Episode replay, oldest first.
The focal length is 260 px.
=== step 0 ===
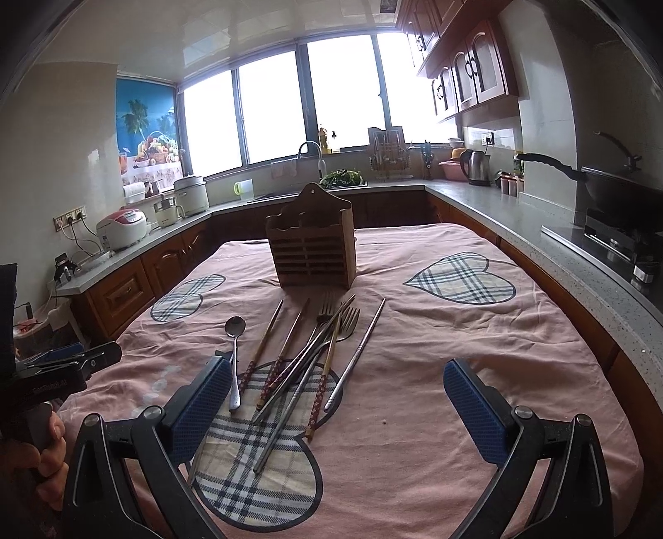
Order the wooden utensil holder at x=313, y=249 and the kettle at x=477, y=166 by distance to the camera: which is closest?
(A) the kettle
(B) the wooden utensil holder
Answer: (B) the wooden utensil holder
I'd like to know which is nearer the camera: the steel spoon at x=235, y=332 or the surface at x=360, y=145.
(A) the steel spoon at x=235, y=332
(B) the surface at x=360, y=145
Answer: (A) the steel spoon at x=235, y=332
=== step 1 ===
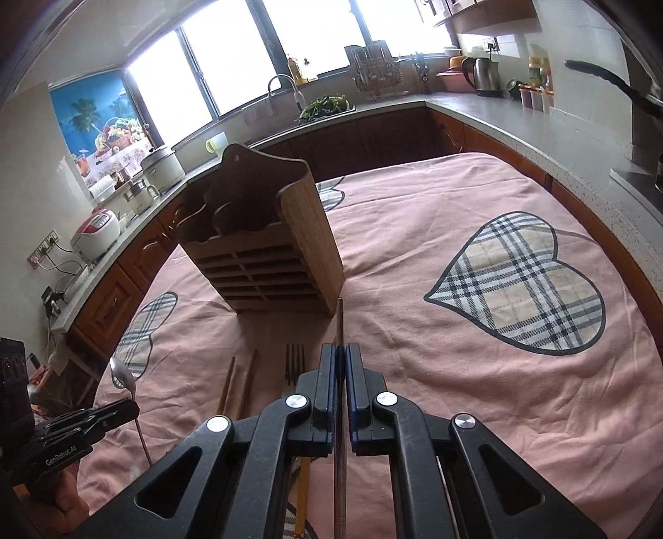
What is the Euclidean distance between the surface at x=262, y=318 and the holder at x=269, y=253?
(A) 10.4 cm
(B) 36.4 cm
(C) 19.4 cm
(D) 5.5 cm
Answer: (A) 10.4 cm
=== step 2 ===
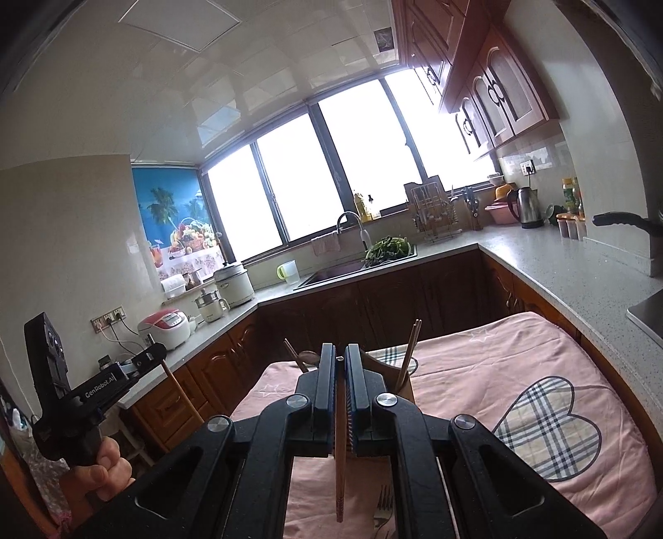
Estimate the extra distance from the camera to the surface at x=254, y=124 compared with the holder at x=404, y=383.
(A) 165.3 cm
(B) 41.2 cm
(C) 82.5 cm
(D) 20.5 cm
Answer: (A) 165.3 cm
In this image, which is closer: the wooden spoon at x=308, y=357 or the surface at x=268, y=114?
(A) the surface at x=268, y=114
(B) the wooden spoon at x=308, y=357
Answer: (B) the wooden spoon at x=308, y=357
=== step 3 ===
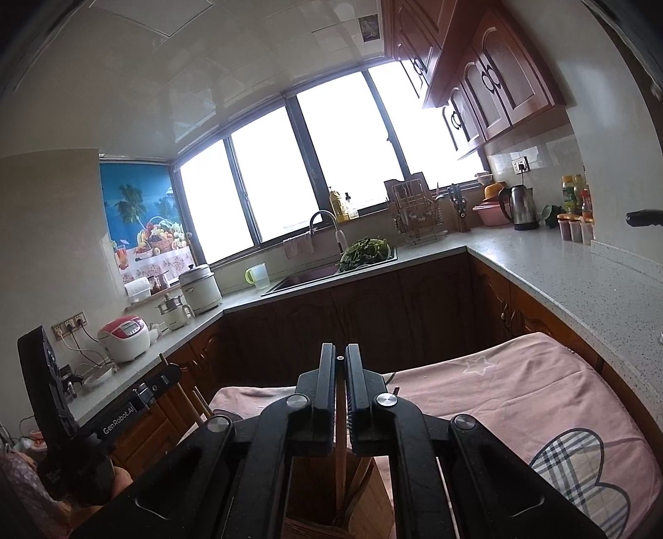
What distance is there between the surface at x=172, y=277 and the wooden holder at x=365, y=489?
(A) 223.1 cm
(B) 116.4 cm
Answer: (A) 223.1 cm
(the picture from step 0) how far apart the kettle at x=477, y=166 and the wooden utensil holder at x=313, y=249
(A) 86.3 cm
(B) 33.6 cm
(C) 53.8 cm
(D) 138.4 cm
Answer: (D) 138.4 cm
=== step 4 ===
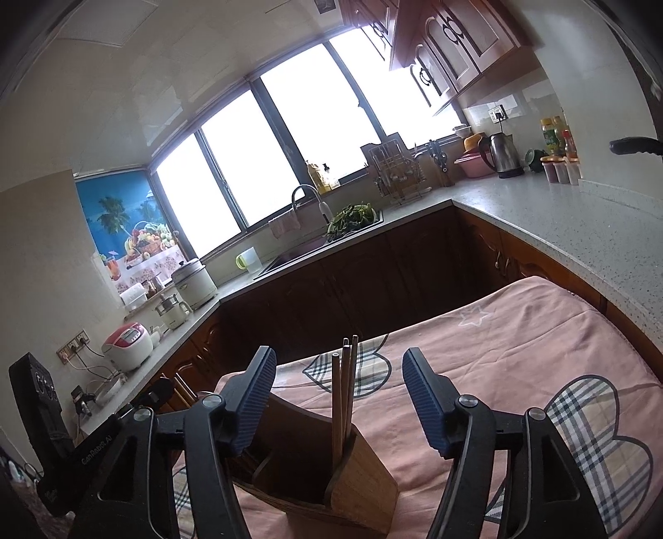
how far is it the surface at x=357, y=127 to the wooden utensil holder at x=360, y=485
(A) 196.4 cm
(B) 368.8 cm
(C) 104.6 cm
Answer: (A) 196.4 cm
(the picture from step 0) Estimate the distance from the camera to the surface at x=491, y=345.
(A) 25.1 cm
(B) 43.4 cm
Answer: (A) 25.1 cm
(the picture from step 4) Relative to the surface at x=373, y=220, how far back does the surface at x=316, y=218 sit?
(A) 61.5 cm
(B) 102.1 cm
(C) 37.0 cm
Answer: (C) 37.0 cm
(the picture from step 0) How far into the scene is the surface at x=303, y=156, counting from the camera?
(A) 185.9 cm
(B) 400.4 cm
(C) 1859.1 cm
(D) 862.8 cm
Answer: (A) 185.9 cm
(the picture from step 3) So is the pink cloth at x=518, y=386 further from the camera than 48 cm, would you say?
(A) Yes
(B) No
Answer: (B) No
